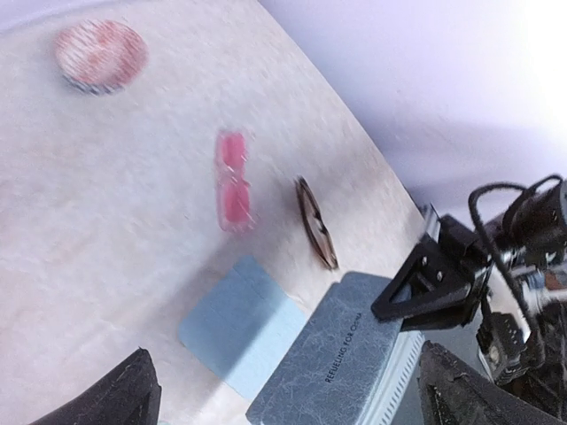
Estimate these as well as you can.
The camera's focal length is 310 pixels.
Guess how far the round patterned holder seen at 101,55 is from the lens. No need to be exact.
About 330 millimetres.

to reach the round patterned holder seen at 101,55 do the jaws go right? (yes/no)
No.

How much do I need to move up or down, in my own frame, to center the gripper on the round patterned holder seen at 101,55? No need to be exact.
Up by 130 millimetres.

